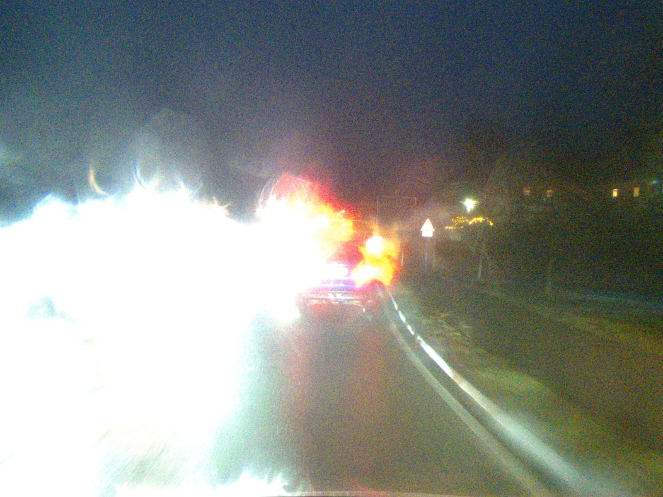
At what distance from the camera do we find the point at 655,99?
11.7 metres

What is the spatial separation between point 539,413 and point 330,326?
8.01m

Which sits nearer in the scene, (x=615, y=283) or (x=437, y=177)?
(x=615, y=283)

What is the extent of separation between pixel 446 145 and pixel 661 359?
112 ft

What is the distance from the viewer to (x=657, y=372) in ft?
25.9

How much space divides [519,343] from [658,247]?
28.8 m

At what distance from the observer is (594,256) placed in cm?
4033

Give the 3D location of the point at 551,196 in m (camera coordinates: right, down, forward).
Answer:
(7.56, -1.72, 23.25)

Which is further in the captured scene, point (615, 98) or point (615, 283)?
point (615, 283)

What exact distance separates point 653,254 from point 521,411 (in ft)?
110

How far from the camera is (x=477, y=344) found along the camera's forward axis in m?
9.43

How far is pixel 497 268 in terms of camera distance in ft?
168

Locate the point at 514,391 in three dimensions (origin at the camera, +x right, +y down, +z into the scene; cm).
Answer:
(177, 132, 654)

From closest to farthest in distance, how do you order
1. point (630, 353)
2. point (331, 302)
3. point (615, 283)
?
point (630, 353) → point (331, 302) → point (615, 283)

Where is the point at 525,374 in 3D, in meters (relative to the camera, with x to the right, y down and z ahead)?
(2.11, 1.30, 7.34)

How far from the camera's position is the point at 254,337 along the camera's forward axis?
10974mm

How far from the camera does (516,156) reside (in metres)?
24.3

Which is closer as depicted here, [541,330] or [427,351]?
[427,351]

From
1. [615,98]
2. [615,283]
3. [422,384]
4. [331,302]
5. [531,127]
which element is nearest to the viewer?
[422,384]

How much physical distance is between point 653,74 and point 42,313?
12661 mm

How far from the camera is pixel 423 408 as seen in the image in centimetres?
650

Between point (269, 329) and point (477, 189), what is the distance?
105 ft

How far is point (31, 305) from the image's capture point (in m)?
13.7
